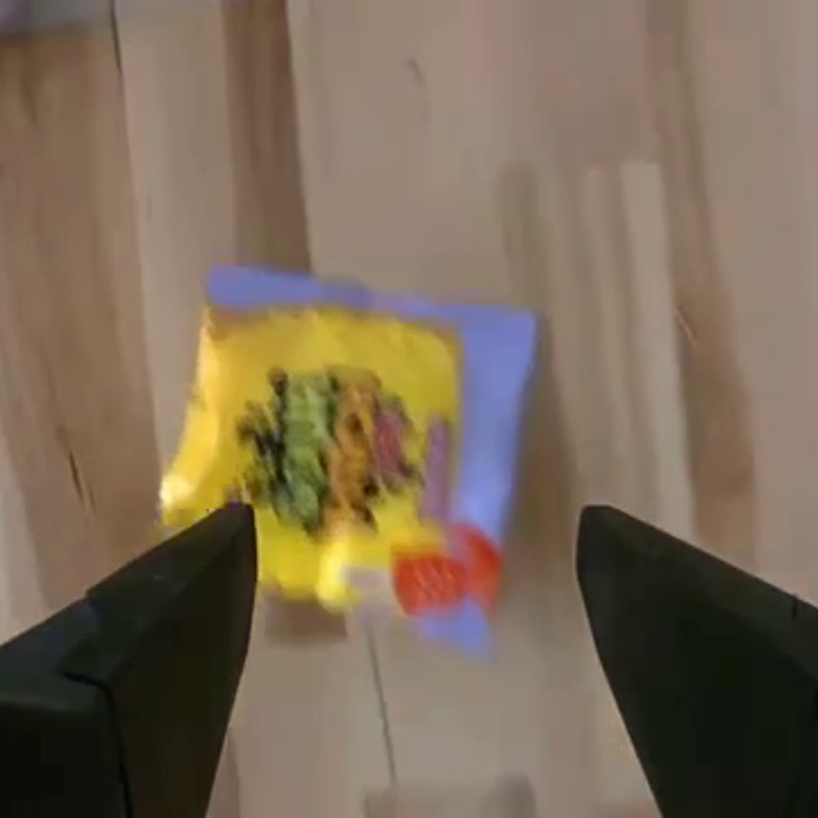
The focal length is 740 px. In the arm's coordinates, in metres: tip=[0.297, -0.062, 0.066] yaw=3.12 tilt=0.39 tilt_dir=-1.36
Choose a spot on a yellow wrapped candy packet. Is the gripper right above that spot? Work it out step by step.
Yellow wrapped candy packet: pixel (344, 464)
Where the gripper would land: (428, 504)
Gap right in the picture ≈ -0.020 m
Gap up in the picture ≈ 0.010 m
Picture right, in the arm's axes = (cos(yaw), sin(yaw)) = (cos(3.12), sin(3.12)) = (-1.000, 0.022)
Picture up, in the arm's axes = (-sin(yaw), cos(yaw)) = (-0.022, -1.000)
Move = gap right × picture right + gap up × picture up = -0.020 × (-1.000, 0.022) + 0.010 × (-0.022, -1.000) = (0.020, -0.010) m
Target = tip + move = (0.297, -0.062) + (0.020, -0.010) = (0.317, -0.072) m
Distance to move = √(0.020² + (-0.010)²) = 0.022 m
Lined up (within 0.02 m)? 0.022 ≥ 0.02, so no
